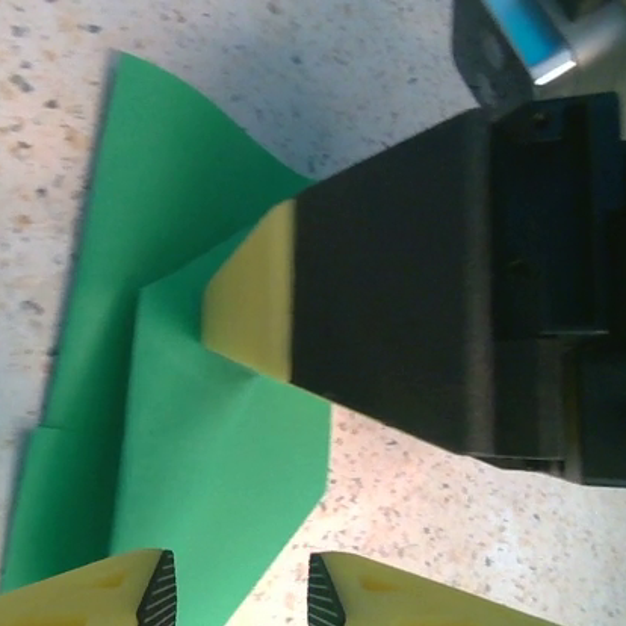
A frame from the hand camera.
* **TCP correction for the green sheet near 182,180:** left 0.02 m, up 0.04 m
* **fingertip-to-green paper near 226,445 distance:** 0.07 m
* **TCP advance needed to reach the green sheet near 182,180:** 0.10 m
